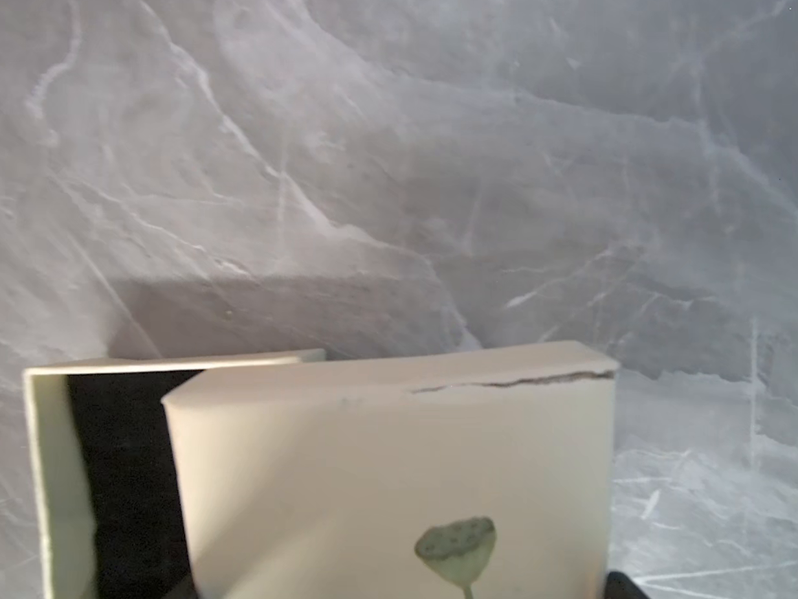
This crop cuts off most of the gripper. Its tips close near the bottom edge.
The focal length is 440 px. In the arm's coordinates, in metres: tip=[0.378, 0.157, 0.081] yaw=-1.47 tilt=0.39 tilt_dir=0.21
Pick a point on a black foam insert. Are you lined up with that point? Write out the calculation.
Black foam insert: at (114, 402)
Going straight down, the gripper lands at: (408, 597)
Offset right in the image ≈ -0.104 m
Offset up in the image ≈ 0.029 m
Image right, in the arm's axes = (cos(yaw), sin(yaw)) = (cos(-1.47), sin(-1.47)) = (0.101, -0.995)
Image up, in the arm's axes = (-sin(yaw), cos(yaw)) = (0.995, 0.101)
Move = offset right × image right + offset up × image up = -0.104 × (0.101, -0.995) + 0.029 × (0.995, 0.101) = (0.018, 0.106) m
Goal = tip + move = (0.378, 0.157) + (0.018, 0.106) = (0.396, 0.263) m
Distance to move = √(0.018² + 0.106²) = 0.108 m
Lined up (within 0.02 m)? 0.108 ≥ 0.02, so no
